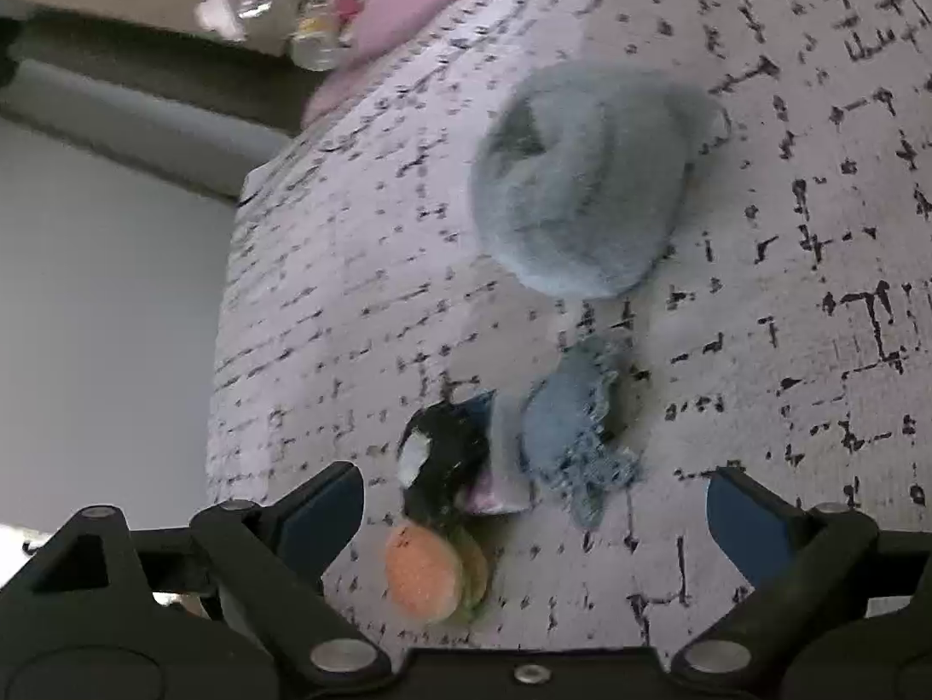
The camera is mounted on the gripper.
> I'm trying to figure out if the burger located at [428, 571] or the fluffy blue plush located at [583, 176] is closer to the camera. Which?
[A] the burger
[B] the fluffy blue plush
B
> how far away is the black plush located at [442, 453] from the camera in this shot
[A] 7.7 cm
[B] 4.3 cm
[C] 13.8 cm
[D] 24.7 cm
D
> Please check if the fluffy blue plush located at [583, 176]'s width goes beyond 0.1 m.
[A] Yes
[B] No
B
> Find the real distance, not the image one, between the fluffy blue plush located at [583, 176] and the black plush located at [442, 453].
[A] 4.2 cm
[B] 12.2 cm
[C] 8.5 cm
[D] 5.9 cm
B
